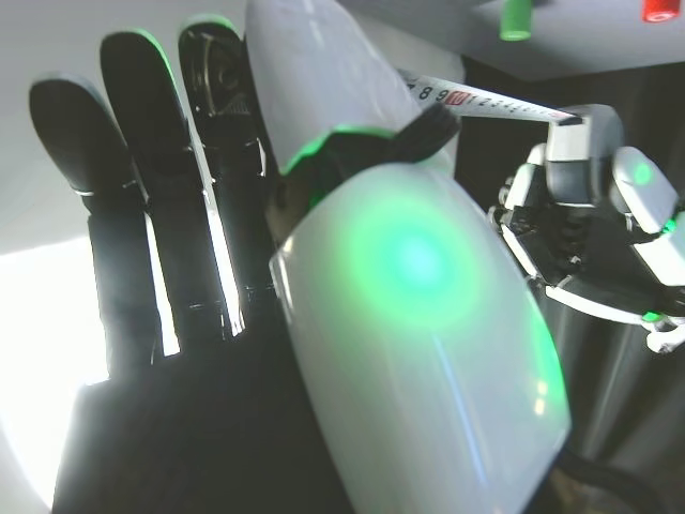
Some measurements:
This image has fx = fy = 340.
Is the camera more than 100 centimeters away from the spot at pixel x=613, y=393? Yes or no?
no
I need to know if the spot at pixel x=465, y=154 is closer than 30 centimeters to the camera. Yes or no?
no
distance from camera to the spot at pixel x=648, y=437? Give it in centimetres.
48.4 centimeters
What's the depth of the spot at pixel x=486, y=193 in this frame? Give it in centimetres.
52.3 centimeters
